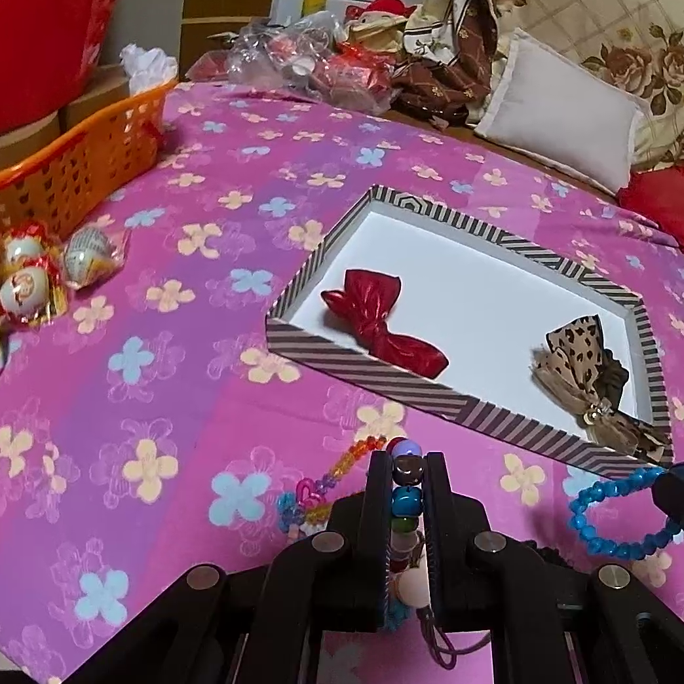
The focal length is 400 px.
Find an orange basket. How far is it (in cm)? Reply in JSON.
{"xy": [79, 181], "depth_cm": 29.3}
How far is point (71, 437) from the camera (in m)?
0.204
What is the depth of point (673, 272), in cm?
58.4
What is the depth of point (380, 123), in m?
0.640
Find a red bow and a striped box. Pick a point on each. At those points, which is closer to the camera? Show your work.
Red bow: at (367, 297), depth: about 31.1 cm
Striped box: at (290, 341), depth: about 27.0 cm
Compare the depths: 27.0 < 31.1
Closer: striped box
